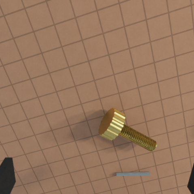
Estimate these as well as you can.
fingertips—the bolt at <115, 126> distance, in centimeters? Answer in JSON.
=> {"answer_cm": 5.5}
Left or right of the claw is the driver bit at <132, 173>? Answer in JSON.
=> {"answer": "right"}
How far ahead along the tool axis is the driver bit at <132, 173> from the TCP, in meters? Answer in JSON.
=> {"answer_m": 0.075}
